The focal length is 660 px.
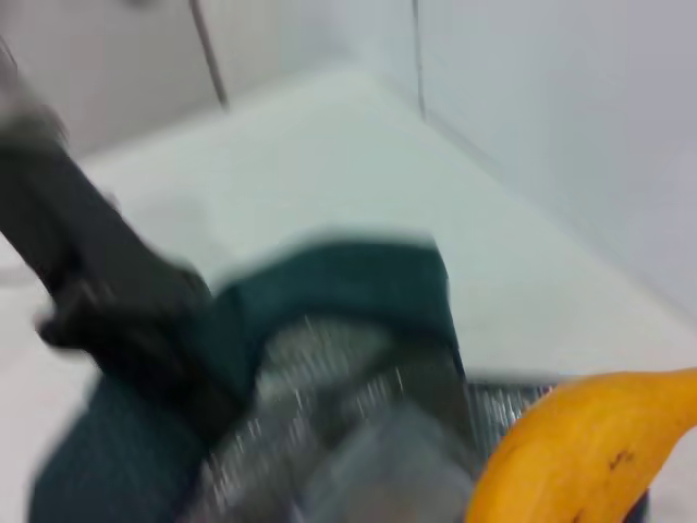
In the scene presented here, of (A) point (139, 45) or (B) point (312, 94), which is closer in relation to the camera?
(B) point (312, 94)

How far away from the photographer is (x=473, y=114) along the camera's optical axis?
2.014 ft

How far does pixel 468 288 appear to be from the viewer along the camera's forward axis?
0.545 m

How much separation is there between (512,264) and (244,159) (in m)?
0.303

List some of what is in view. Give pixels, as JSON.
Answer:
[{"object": "banana", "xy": [577, 459]}]

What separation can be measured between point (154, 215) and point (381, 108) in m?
0.264

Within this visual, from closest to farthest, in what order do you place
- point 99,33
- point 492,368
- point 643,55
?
point 643,55
point 492,368
point 99,33

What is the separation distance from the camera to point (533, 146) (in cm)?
56.3

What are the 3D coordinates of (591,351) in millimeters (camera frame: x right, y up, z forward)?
(177, -65, 498)

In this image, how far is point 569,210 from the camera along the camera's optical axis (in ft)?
1.859

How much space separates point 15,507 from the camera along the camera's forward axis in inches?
17.20

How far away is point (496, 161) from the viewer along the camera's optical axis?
0.622 metres

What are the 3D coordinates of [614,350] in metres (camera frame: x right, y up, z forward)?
(0.193, -0.064, 0.496)

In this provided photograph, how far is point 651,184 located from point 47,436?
1.537ft

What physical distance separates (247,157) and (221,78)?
79.0 cm

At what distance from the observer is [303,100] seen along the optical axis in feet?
2.447

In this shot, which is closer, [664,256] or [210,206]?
[664,256]

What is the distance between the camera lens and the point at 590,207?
54.1cm
